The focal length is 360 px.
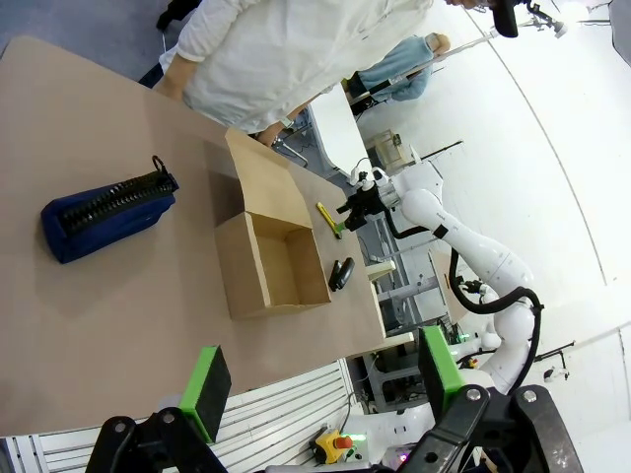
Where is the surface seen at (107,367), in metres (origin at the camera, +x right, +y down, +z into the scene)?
(-0.276, 0.165, 0.397)

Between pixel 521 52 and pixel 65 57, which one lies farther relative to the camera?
pixel 521 52

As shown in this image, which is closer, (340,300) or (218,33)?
(218,33)

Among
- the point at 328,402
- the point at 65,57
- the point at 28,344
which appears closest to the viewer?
the point at 28,344

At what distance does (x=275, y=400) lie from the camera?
32.99 inches

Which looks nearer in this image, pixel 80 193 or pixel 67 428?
pixel 67 428

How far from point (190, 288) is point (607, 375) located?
4438 millimetres

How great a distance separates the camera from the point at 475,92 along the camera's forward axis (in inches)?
161.55

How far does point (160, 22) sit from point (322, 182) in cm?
158.5

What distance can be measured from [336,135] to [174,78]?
0.921 metres

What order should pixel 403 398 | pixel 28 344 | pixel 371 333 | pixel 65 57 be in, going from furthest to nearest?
pixel 403 398
pixel 371 333
pixel 65 57
pixel 28 344

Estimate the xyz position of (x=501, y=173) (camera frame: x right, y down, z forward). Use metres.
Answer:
(2.237, -0.827, 3.892)

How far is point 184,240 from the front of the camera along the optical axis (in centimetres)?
60.2

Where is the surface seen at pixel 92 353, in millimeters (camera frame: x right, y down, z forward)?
(-290, 144, 383)

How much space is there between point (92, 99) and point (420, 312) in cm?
369.0

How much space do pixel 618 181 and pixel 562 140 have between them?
87.8 cm

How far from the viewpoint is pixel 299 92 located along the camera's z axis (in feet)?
2.737

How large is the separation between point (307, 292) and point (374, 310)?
462 mm

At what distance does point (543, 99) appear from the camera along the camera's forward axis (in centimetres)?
361.8

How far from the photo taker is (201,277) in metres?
0.608

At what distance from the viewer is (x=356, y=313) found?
1092mm

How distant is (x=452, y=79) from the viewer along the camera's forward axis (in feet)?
14.051

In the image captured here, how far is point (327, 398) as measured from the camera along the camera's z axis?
1025 mm
